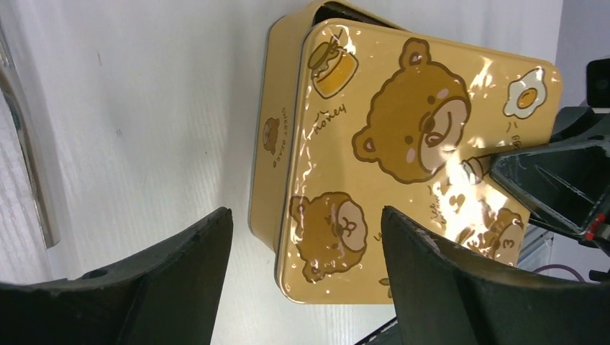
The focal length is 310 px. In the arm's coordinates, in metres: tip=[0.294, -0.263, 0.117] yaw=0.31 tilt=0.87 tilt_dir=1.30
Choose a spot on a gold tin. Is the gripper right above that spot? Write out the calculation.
Gold tin: at (395, 104)
Going straight down, the gripper lands at: (231, 176)
Gap right in the image ≈ 0.073 m
Gap up in the image ≈ 0.052 m
Image right, in the arm's axes = (cos(yaw), sin(yaw)) = (cos(0.31), sin(0.31)) = (0.952, 0.305)
Image up, in the arm's axes = (-sin(yaw), cos(yaw)) = (-0.305, 0.952)
Move = gap right × image right + gap up × image up = 0.073 × (0.952, 0.305) + 0.052 × (-0.305, 0.952) = (0.054, 0.072) m
Target = tip + move = (0.294, -0.263) + (0.054, 0.072) = (0.348, -0.191) m
Distance to move = √(0.054² + 0.072²) = 0.090 m
Lined up (within 0.02 m)? 0.090 ≥ 0.02, so no
